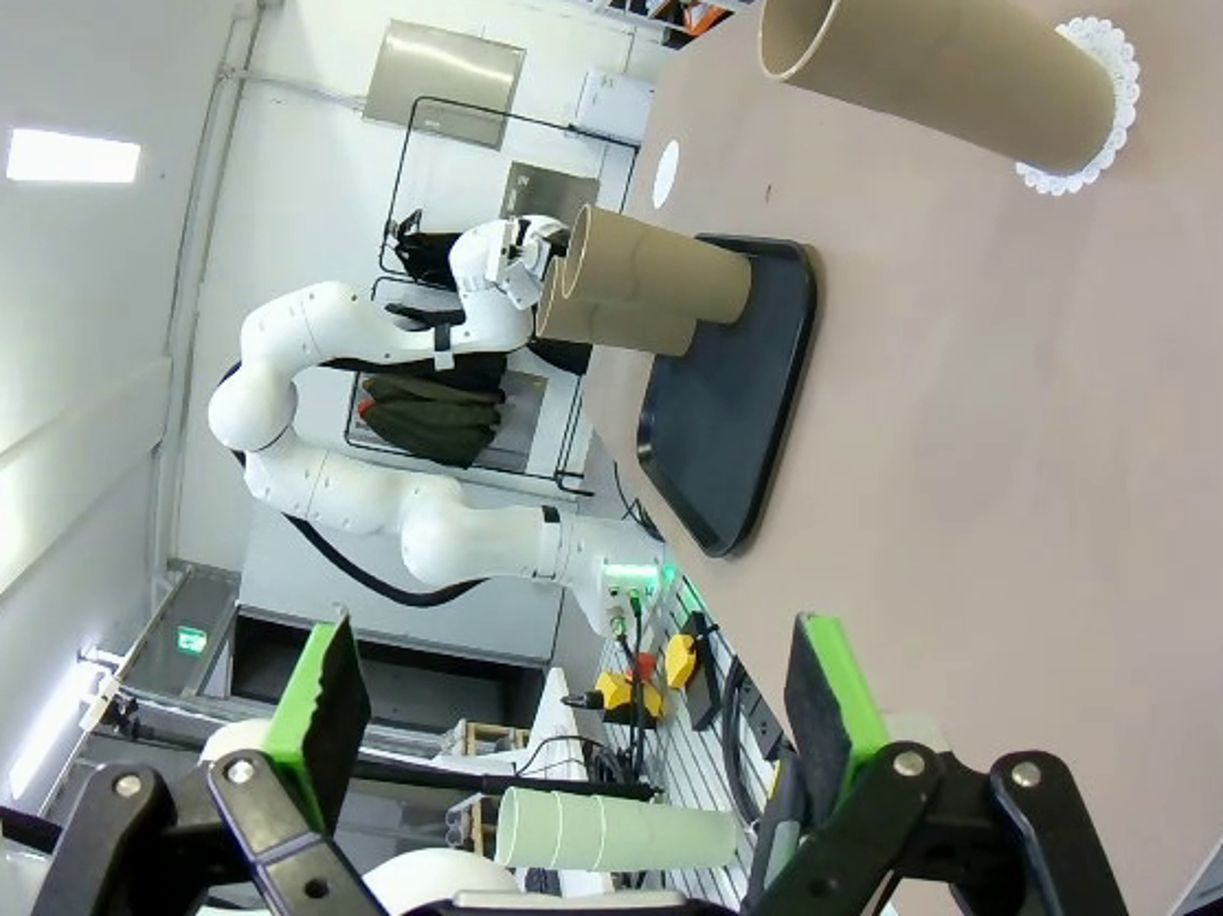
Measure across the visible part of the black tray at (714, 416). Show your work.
Physical size ≈ 26.9 cm
Opposite edges: (681, 520), (770, 239)
Size in pixels = √((770 - 681)² + (520 - 239)²) = 295 px
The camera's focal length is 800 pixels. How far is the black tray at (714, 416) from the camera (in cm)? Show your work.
Depth = focal length × physical size / size in pixels = 800 × 26.9 / 295 = 72.9 cm
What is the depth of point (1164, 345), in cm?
25.3
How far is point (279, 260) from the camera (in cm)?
418.5
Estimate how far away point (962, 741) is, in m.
0.326
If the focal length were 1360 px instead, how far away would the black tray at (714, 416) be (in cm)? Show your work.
Depth = focal length × physical size / size in pixels = 1360 × 26.9 / 295 = 124.0 cm
